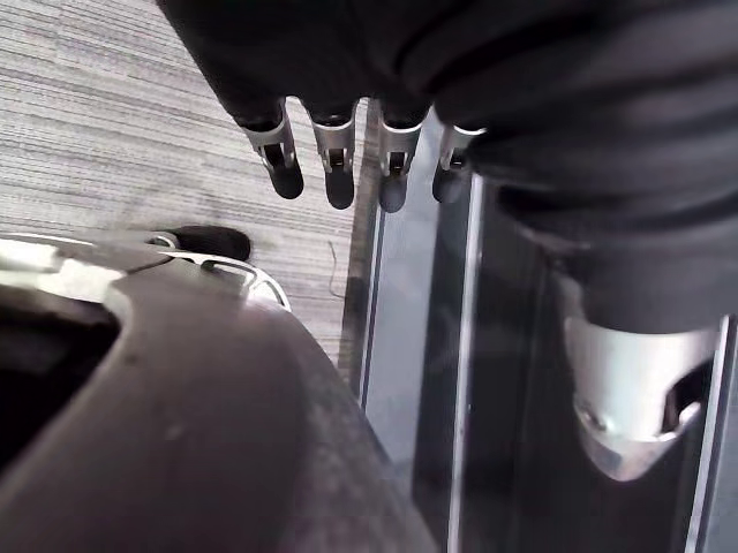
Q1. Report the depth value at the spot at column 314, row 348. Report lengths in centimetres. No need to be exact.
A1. 12 centimetres

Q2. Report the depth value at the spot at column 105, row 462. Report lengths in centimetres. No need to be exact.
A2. 7 centimetres

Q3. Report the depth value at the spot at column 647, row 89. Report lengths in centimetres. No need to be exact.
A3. 5 centimetres

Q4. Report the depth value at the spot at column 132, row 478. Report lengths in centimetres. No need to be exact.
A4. 7 centimetres

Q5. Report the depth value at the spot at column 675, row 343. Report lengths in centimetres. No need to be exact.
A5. 7 centimetres

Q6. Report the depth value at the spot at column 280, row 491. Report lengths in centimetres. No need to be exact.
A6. 7 centimetres

